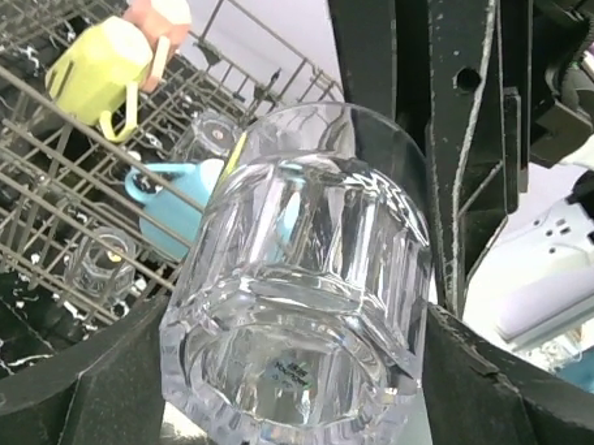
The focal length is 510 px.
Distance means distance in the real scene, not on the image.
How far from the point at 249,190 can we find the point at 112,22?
0.50 metres

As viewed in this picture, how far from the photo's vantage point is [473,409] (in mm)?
100

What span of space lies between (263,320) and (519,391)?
5.8 centimetres

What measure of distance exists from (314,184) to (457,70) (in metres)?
0.06

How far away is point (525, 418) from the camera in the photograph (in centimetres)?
7.7

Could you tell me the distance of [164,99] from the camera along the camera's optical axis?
0.76 m

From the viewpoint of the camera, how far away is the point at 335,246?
130 millimetres

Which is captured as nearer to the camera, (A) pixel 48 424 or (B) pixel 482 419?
(A) pixel 48 424

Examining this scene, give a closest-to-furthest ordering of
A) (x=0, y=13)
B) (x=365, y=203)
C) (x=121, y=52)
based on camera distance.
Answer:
1. (x=365, y=203)
2. (x=121, y=52)
3. (x=0, y=13)

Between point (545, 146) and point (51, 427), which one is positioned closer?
point (51, 427)

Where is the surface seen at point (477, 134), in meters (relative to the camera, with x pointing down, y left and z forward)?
(-0.030, -0.063, 0.178)

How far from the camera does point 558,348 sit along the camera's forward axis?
2.895 feet

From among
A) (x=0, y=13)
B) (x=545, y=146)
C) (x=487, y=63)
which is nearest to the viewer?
(x=487, y=63)

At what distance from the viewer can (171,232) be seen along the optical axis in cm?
51.1

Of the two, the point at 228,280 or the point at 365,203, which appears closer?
the point at 228,280

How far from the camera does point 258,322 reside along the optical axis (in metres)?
0.12

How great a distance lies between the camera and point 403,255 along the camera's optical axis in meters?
0.14

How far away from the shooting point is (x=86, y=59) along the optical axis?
557mm

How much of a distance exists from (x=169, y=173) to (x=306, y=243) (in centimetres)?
42.8

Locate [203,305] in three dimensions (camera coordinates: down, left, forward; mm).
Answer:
(19, 22, 118)

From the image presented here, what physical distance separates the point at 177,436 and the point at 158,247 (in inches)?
7.68

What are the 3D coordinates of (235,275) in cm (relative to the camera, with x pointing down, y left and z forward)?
(1.3, 1.5, 12.2)
